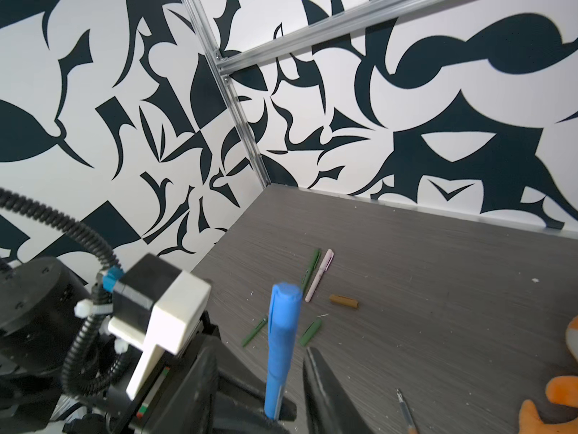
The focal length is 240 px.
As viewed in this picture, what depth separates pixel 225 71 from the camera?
2.349 ft

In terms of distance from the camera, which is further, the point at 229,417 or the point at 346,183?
the point at 346,183

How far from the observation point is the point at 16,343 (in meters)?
0.132

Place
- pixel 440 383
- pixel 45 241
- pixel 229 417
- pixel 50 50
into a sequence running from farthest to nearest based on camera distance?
1. pixel 45 241
2. pixel 50 50
3. pixel 440 383
4. pixel 229 417

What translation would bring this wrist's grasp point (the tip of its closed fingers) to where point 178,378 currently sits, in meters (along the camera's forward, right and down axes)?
(0.066, -0.064, 0.053)

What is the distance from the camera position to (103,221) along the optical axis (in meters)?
0.577

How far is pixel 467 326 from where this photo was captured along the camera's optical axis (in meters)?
0.435

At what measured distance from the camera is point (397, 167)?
2.096ft

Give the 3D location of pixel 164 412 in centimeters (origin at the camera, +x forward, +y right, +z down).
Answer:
(5.9, -3.2, 4.8)

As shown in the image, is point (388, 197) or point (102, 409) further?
point (388, 197)

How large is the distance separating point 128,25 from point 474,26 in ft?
2.290

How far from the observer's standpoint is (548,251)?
19.22 inches

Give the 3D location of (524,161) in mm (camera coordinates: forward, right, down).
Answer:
(494, 421, -93)

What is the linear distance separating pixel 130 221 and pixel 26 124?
0.934 feet

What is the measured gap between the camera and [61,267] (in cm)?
15.9

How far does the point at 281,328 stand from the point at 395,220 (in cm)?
58.5

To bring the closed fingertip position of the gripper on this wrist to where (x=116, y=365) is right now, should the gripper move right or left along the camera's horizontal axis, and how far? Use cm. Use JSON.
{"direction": "left", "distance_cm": 11.4}

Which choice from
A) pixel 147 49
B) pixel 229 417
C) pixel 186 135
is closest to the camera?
pixel 229 417

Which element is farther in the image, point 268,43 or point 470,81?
point 268,43

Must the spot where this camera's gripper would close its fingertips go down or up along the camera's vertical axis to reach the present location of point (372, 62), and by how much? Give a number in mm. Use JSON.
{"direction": "up", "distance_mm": 347}

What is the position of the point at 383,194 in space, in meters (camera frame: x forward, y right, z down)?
(0.713, 0.258, -0.058)

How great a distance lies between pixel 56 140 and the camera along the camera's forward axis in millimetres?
477

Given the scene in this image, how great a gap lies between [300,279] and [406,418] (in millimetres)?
294

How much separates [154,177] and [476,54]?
2.409ft

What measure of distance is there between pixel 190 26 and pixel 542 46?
74.2 cm

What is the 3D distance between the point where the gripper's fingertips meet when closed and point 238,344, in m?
0.483

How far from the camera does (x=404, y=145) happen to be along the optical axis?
59.5 cm
